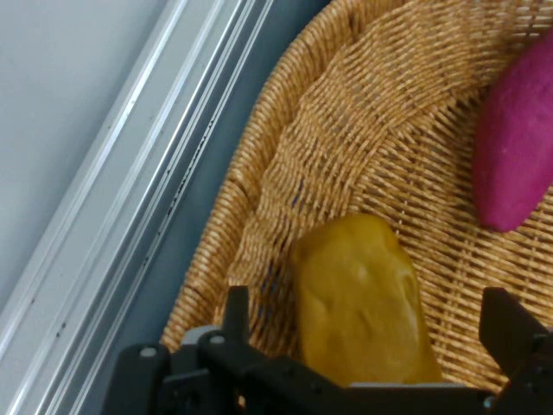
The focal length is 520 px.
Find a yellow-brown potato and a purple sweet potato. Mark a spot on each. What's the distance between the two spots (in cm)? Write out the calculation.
Yellow-brown potato: pixel (359, 259), depth ≈ 21.6 cm
Purple sweet potato: pixel (518, 147), depth ≈ 23.6 cm
Gap across the image ≈ 8.9 cm
Depth gap = 23.6 − 21.6 = 2.0 cm
Straight-line distance = √(gap across the image² + depth gap²) = √(8.9² + 2.0²) = 9.1 cm
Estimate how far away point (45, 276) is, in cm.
35.4
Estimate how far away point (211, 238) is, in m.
0.207
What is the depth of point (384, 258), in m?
0.216
